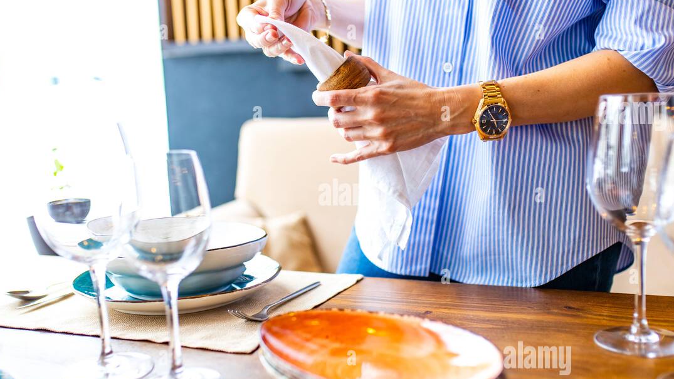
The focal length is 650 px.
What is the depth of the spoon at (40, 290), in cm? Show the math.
Edges: (6, 294), (67, 285)
Physical size parallel to the image plane ≈ 8.7 cm
Size in the image = √((67 − 6)² + (294 − 285)²) = 62 px
Depth = focal length × physical size ÷ size in the image = 650 × 8.7 ÷ 62 = 91.2 cm
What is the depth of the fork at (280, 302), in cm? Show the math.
Edges: (229, 313), (320, 283)
Physical size parallel to the image plane ≈ 12.0 cm
Size in the image = √((320 − 229)² + (313 − 283)²) = 96 px
Depth = focal length × physical size ÷ size in the image = 650 × 12.0 ÷ 96 = 81.2 cm
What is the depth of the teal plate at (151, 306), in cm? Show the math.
Edges: (73, 290), (281, 269)
Physical size parallel to the image plane ≈ 26.8 cm
Size in the image = √((281 − 73)² + (290 − 269)²) = 209 px
Depth = focal length × physical size ÷ size in the image = 650 × 26.8 ÷ 209 = 83.3 cm
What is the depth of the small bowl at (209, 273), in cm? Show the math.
Edges: (121, 287), (266, 233)
Physical size parallel to the image plane ≈ 19.7 cm
Size in the image = √((266 − 121)² + (287 − 233)²) = 155 px
Depth = focal length × physical size ÷ size in the image = 650 × 19.7 ÷ 155 = 82.6 cm
